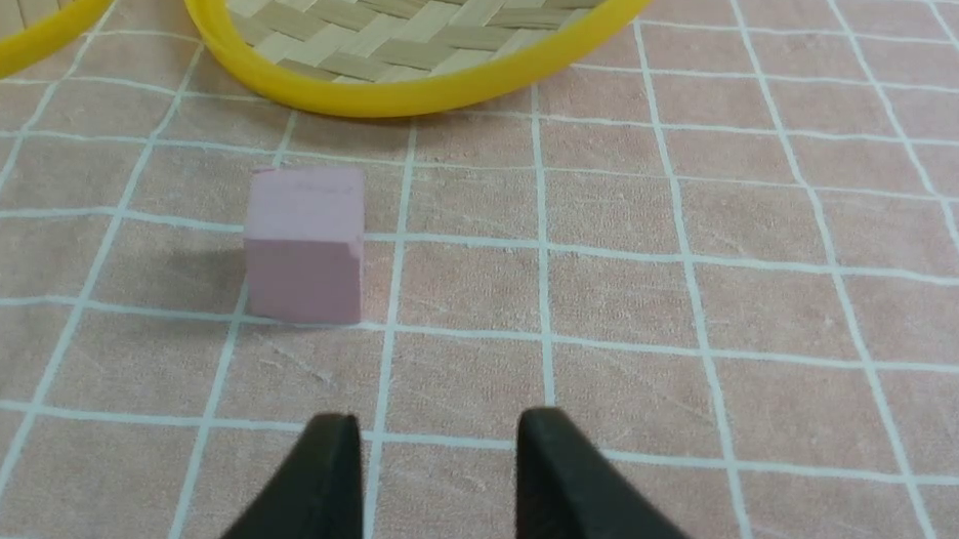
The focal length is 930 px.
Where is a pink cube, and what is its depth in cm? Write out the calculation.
Position in the image: (303, 232)
Endpoints: (303, 167), (303, 322)
Size in pixels = 322 − 167 = 155 px
True size ≈ 4.7 cm
Depth = focal length × true size / size in pixels = 930 × 4.7 / 155 = 28.2 cm
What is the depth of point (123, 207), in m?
0.322
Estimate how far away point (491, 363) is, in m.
0.275
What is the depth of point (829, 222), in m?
0.325
